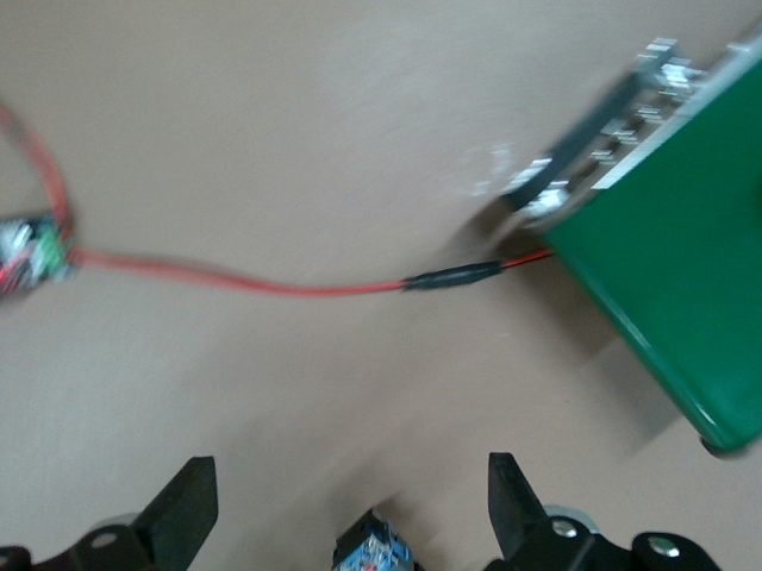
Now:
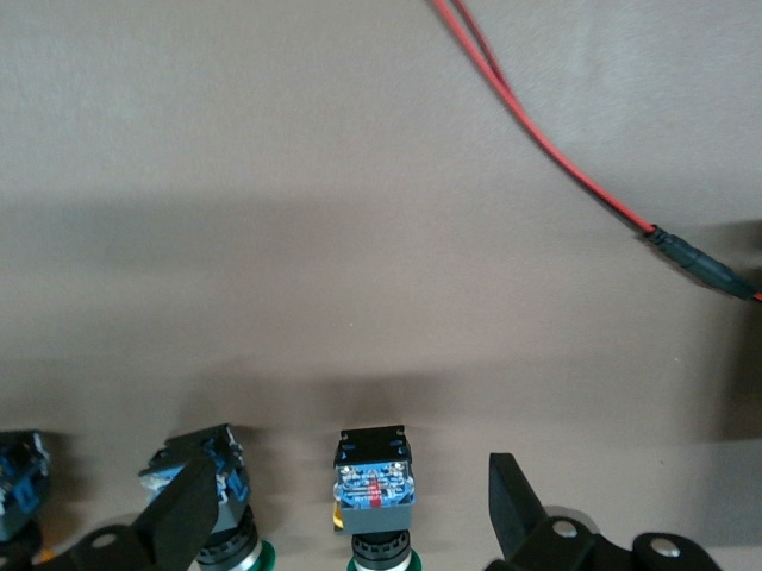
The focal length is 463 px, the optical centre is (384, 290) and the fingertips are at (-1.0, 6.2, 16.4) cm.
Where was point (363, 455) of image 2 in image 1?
[347, 550]
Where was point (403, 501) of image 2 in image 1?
[391, 565]
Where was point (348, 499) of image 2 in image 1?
out of view
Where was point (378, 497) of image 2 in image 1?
out of view
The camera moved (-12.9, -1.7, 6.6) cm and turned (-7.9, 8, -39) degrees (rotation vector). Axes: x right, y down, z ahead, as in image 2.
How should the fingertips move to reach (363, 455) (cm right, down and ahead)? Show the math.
Match in image 1: (347, 550)
Lens distortion: small
Corrected for the turn = (347, 550) rotated by (7.9, -8, 39) degrees = (155, 386)
Shift in x = 155 - 363 = -208 px
Pixels from centre = 155 - 384 = -229 px
Depth = (focal length * move right - pixels from centre * move ahead) / shift = (463 * (-12.9) - (-229) * 6.6) / (-208) = (-5972.7 - (-1511.4)) / (-208) = -4461.3 / (-208) = 21.4 cm
Right of the camera = (x - centre x) * depth / focal length = (363 - 384) * 21.4 / 463 = -1.0 cm
Down from the camera = (y - centre y) * depth / focal length = (455 - 290) * 21.4 / 463 = 7.6 cm
From the fingertips = (right, down, depth) - fingertips = (-1.0, 7.6, 21.4) - (-1.0, 6.2, 16.4) = (0.0, 1.4, 5.0) cm
Between the fingers? no
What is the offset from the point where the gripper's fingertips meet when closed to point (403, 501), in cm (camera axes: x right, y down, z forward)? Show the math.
Match in image 1: (391, 565)
Lens distortion: small
Corrected for the turn = (391, 565) rotated by (7.9, -8, 39) degrees = (183, 422)
Shift in x = 183 - 403 = -220 px
Pixels from centre = 183 - 384 = -201 px
Depth = (focal length * move right - pixels from centre * move ahead) / shift = (463 * (-12.9) - (-201) * 6.6) / (-220) = (-5972.7 - (-1326.6)) / (-220) = -4646.1 / (-220) = 21.1 cm
Right of the camera = (x - centre x) * depth / focal length = (403 - 384) * 21.1 / 463 = 0.9 cm
Down from the camera = (y - centre y) * depth / focal length = (501 - 290) * 21.1 / 463 = 9.6 cm
From the fingertips = (right, down, depth) - fingertips = (0.9, 9.6, 21.1) - (-1.0, 6.2, 16.4) = (1.9, 3.4, 4.7) cm
Between the fingers? no
